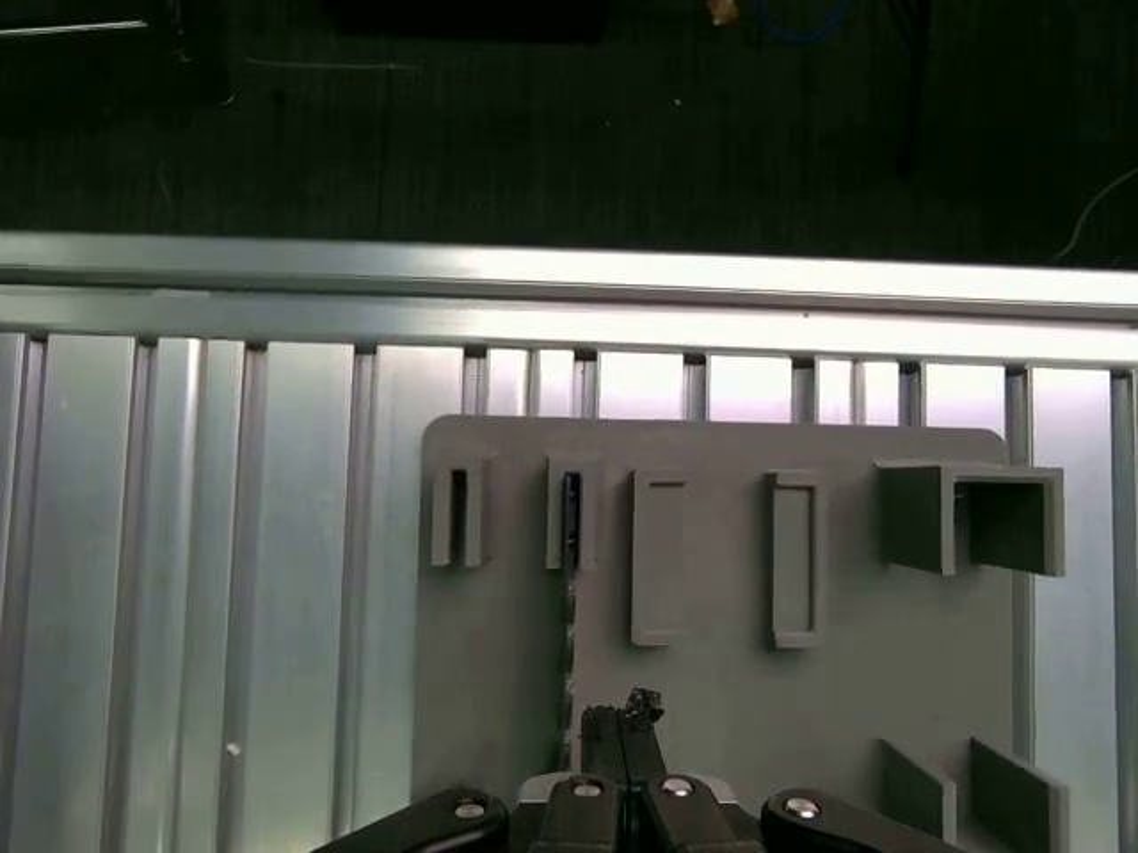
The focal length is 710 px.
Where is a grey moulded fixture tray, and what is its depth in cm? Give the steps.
Location: (737, 558)
Endpoints: (416, 625), (1015, 641)
Size in pixels = √((1015 - 416)² + (641 - 625)²) = 599 px
Actual size ≈ 21.0 cm
Distance from the camera = focal length · actual size / size in pixels = 710 · 21.0 / 599 = 24.9 cm
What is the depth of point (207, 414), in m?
0.25
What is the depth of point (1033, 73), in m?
1.12
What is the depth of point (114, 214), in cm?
107.3
